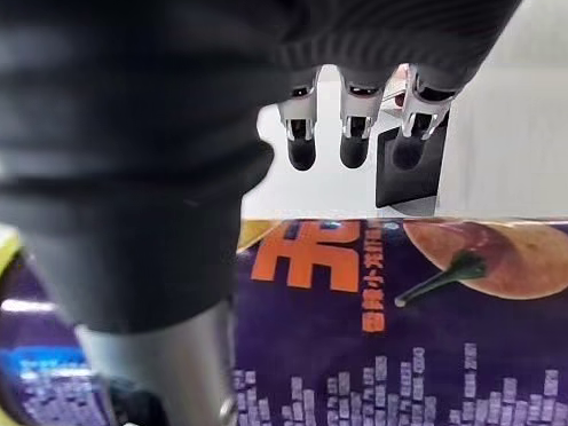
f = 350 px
From the viewpoint of this photo, the point at (247, 361) is 8.5 centimetres away.
Ranking the point at (53, 192) and the point at (333, 379) by depth, the farther comes out as the point at (333, 379).
The distance from the point at (121, 419) to the point at (444, 15) is 10.0 centimetres.
The scene depth at the point at (389, 313) is 8.4 centimetres.
The point at (444, 15) has a depth from the camera of 6.8 centimetres.
The scene depth at the point at (178, 225) is 5.4 centimetres.
